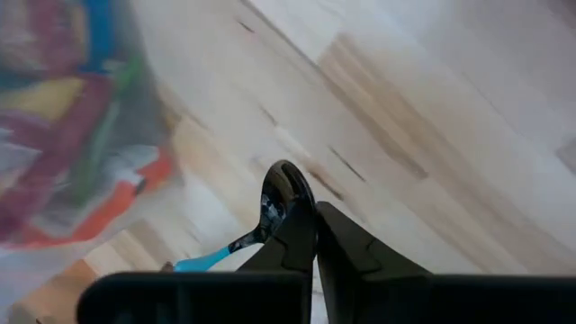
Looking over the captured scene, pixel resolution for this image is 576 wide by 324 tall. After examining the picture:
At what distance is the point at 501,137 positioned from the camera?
0.143 meters

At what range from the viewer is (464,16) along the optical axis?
133 mm

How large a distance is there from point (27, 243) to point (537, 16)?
0.270 meters

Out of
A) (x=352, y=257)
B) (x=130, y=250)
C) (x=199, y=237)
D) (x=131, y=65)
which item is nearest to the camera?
(x=352, y=257)

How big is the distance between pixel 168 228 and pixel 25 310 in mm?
366

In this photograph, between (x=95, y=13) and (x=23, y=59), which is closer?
(x=23, y=59)

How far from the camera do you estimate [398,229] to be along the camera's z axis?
0.594 ft

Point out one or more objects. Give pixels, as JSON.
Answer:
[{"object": "spoon bowl", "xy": [286, 200]}]

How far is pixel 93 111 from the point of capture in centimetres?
19.4

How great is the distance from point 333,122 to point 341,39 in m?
0.047

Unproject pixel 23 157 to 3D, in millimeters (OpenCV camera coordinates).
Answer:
(-146, -4, 160)

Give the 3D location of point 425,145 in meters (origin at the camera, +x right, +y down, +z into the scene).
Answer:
(0.074, -0.010, 0.159)

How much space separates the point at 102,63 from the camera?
7.79 inches

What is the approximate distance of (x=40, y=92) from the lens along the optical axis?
169mm

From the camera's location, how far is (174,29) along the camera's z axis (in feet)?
0.664

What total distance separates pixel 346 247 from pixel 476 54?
12.3 centimetres

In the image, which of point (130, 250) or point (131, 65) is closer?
point (131, 65)

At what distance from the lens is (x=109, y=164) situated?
0.202 metres
